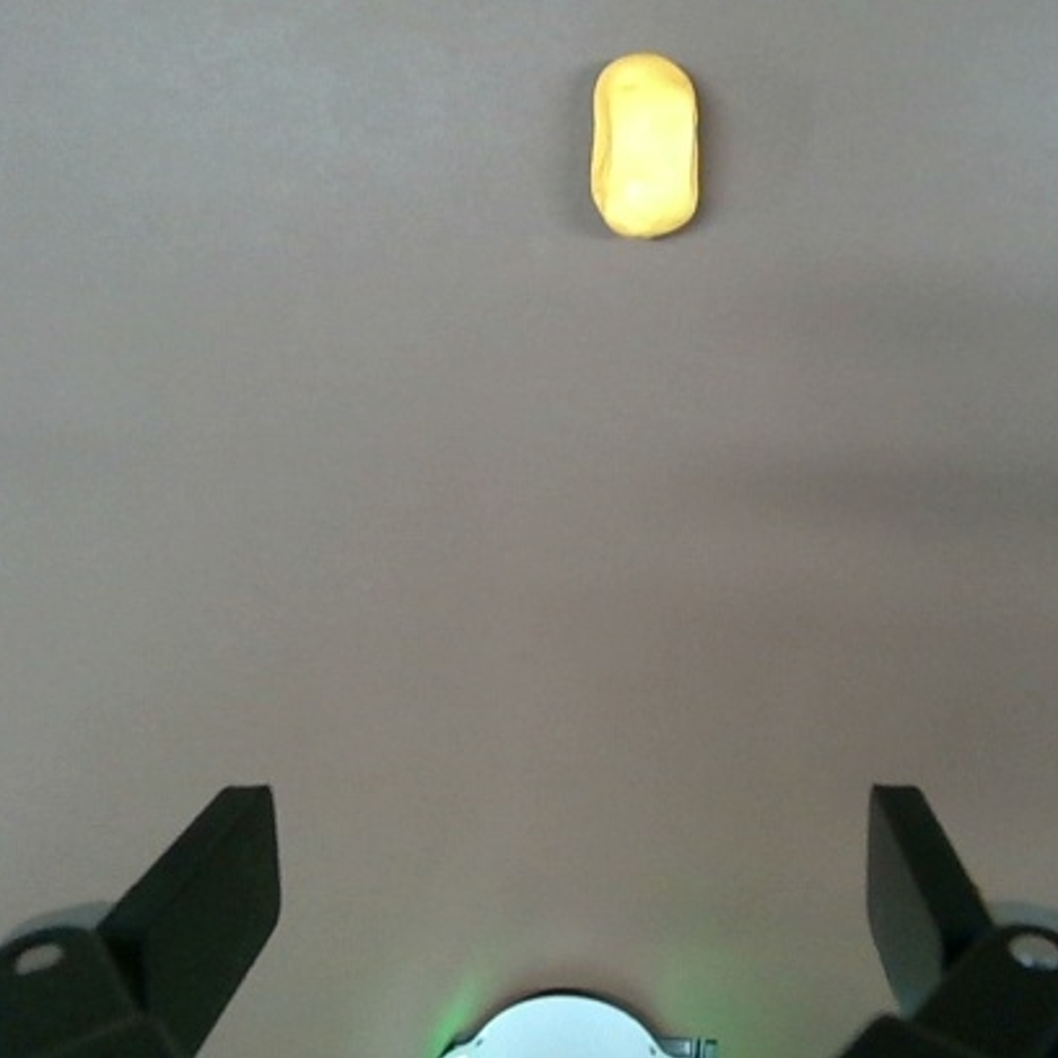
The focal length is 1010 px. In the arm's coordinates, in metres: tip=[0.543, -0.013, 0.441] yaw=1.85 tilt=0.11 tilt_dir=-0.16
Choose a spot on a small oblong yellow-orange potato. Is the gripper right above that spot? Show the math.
Small oblong yellow-orange potato: at (644, 156)
Where the gripper would land: (656, 436)
Gap right in the image: about -0.002 m
Gap up in the image: about 0.152 m
Image right, in the arm's axes = (cos(yaw), sin(yaw)) = (cos(1.85), sin(1.85)) = (-0.276, 0.961)
Image up, in the arm's axes = (-sin(yaw), cos(yaw)) = (-0.961, -0.276)
Move = gap right * image right + gap up * image up = -0.002 * (-0.276, 0.961) + 0.152 * (-0.961, -0.276) = (-0.146, -0.044) m
Goal = tip + move = (0.543, -0.013) + (-0.146, -0.044) = (0.397, -0.057) m
Distance to move = sqrt((-0.146)^2 + (-0.044)^2) = 0.152 m
Lined up (within 0.02 m)? 0.152 >= 0.02, so no
